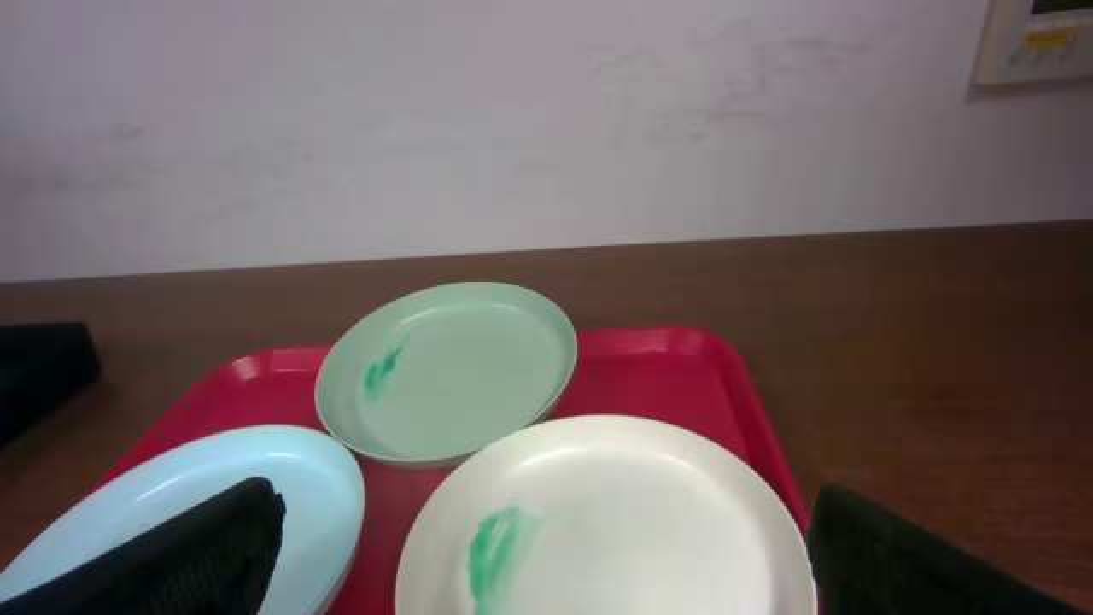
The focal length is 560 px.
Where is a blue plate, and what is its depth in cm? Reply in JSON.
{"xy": [163, 496], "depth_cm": 33.1}
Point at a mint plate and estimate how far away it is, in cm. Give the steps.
Position in the image: (448, 369)
Edges: (329, 432), (560, 309)
Span in pixels = √((560 − 329)² + (432 − 309)²) = 262 px
True span ≈ 18.5 cm
Depth = focal length × true span ÷ span in pixels = 560 × 18.5 ÷ 262 = 39.5 cm
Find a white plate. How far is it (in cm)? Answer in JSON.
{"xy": [608, 523], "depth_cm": 28.4}
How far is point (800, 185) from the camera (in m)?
0.552
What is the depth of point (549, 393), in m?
0.376
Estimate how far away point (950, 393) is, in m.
0.350
